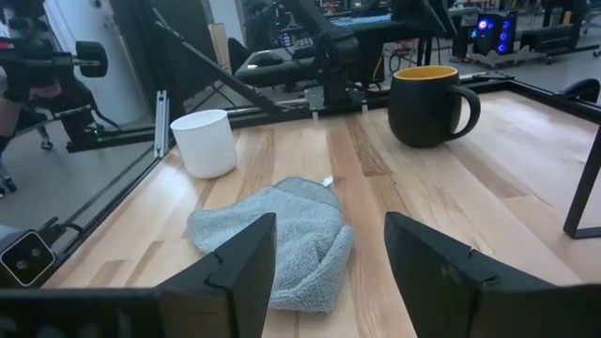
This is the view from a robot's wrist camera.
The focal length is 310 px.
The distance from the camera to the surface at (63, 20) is 115.4 in.
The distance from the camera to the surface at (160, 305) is 1.4 in.
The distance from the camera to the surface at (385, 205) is 14.1 in.
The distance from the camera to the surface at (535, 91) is 23.2 in.
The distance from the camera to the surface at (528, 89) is 24.0 in.
